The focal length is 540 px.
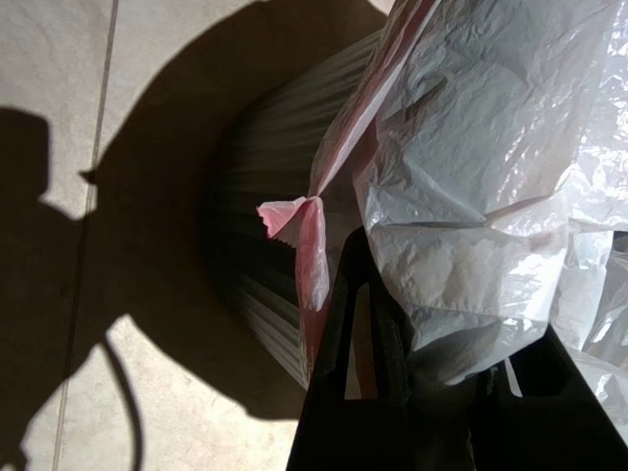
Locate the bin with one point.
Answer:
(262, 238)

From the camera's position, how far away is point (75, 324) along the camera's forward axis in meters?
0.353

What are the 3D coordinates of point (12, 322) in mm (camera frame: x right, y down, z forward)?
(-181, 53, 342)

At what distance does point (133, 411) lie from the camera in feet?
1.204

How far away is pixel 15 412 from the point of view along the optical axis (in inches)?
13.55

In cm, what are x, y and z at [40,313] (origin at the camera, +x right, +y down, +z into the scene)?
(-16.7, 4.8, 34.7)

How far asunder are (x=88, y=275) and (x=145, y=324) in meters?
0.047

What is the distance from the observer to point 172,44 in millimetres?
365

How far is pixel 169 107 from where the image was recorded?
1.200 feet

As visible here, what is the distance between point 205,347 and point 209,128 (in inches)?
5.94

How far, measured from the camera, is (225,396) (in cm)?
38.8

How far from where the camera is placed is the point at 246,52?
1.245 ft

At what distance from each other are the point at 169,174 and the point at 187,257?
5.6 centimetres

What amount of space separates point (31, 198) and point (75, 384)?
4.68 inches

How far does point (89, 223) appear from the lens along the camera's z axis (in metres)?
0.354
